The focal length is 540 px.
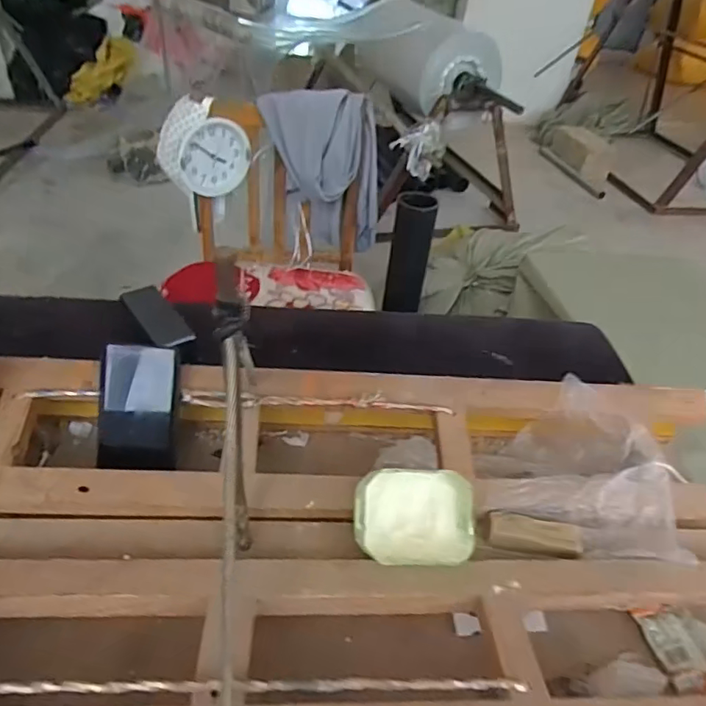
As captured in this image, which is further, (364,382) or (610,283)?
(610,283)

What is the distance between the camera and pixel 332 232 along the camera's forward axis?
4.476 ft

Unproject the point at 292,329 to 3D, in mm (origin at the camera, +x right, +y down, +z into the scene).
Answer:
(-94, -36, 834)

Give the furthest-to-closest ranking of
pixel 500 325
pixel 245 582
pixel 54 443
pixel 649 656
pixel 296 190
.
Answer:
pixel 296 190 → pixel 500 325 → pixel 54 443 → pixel 649 656 → pixel 245 582

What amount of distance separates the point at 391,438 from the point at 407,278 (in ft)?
2.30

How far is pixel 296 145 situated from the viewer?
1131 mm

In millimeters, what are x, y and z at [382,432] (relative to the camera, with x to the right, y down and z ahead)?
(35, 94, 642)

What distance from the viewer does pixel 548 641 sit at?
0.49 metres

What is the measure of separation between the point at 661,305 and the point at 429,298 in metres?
0.72

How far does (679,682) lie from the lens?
0.46 meters

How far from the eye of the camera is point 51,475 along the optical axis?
1.599ft

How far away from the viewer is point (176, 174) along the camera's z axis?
1112 millimetres

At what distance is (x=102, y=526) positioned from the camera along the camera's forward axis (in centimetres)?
49.4

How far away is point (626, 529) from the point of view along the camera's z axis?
1.777 ft

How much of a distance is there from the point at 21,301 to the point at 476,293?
3.672 ft

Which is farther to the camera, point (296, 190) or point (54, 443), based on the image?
point (296, 190)

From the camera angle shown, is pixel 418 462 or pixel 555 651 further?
pixel 418 462

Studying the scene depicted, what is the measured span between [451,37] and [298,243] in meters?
1.49

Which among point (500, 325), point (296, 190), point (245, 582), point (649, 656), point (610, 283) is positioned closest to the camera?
point (245, 582)

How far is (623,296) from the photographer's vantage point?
1.66 meters

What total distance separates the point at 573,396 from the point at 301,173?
0.79 meters

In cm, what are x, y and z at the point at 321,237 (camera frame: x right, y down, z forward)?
(-7.9, -29.3, 136.6)

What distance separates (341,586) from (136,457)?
24.5 centimetres
